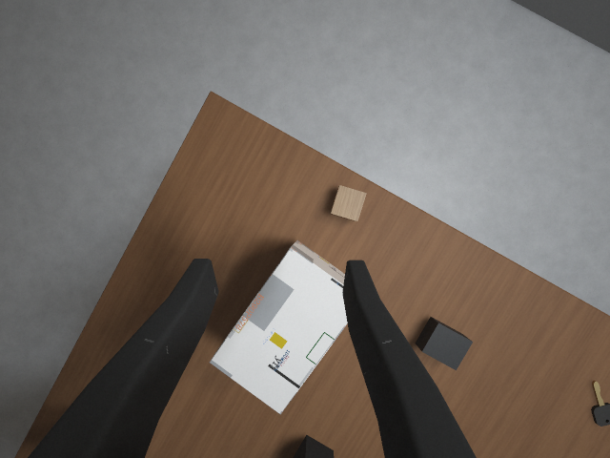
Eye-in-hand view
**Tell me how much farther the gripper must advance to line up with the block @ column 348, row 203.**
17.6 cm along the approach axis.

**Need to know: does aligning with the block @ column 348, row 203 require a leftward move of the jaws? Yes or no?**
No.

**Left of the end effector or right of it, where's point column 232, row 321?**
Left, I think.

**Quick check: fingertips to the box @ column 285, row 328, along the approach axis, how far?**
5.7 cm.

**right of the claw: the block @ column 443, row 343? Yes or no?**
Yes.

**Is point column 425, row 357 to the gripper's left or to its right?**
That's right.

